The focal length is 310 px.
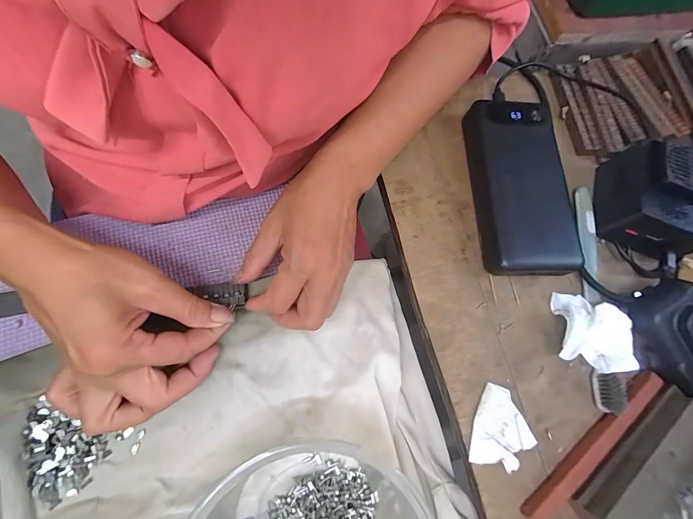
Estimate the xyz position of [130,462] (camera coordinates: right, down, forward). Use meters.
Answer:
(-0.147, 0.138, 0.210)

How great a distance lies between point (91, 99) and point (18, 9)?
40 millimetres

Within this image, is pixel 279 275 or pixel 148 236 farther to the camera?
pixel 148 236

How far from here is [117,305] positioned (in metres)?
0.17

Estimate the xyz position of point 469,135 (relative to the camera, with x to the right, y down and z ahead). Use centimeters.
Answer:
(11.2, -11.3, 28.1)

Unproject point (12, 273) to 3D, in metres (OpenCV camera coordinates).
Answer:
(-0.183, 0.008, 0.169)

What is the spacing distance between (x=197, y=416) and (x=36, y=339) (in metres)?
0.13

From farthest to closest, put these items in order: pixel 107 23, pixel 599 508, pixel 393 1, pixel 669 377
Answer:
1. pixel 669 377
2. pixel 599 508
3. pixel 393 1
4. pixel 107 23

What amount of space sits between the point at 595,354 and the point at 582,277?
62 millimetres

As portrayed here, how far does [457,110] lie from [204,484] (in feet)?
1.23

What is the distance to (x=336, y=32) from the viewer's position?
0.495 feet

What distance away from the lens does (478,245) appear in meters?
0.26

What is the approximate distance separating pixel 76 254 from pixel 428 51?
26.9 centimetres

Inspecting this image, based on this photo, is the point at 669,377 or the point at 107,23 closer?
the point at 107,23

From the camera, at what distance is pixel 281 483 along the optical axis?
227mm

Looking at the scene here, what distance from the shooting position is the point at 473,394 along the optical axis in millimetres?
228

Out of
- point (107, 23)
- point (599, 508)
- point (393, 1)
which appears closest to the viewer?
point (107, 23)

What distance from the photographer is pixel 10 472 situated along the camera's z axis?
0.635 ft

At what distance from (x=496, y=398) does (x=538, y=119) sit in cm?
23.9

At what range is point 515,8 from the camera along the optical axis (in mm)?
223

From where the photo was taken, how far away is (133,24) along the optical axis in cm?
12.8

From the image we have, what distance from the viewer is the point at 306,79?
0.540 feet
